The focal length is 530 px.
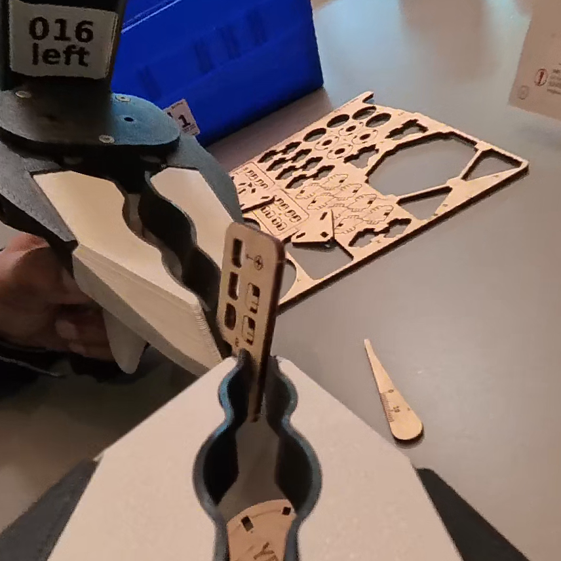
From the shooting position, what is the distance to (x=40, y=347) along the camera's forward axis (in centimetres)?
26.9

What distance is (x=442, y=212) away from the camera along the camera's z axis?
29.7cm

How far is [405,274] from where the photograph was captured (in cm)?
27.3

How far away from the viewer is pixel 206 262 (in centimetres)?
18.0

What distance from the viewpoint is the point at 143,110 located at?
249 mm

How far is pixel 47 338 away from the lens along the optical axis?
26.0 centimetres

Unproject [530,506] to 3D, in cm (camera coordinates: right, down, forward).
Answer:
(8.0, 7.3, 16.0)

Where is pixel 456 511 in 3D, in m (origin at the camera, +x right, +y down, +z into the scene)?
(0.028, 0.037, 0.080)

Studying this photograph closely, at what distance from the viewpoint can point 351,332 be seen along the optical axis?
254 millimetres

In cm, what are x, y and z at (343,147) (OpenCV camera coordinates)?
(4.2, -8.4, 39.8)

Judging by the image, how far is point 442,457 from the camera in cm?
18.4

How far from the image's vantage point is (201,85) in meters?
0.471
